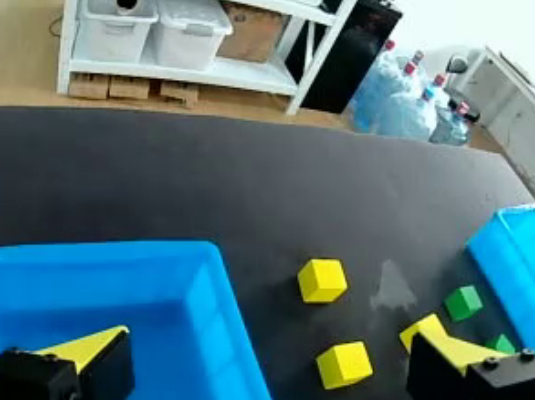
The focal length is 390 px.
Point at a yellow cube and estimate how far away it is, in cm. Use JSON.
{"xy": [322, 276], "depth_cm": 32.7}
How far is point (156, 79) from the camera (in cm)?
160.6
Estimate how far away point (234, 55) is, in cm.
170.4
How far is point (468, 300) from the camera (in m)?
0.38
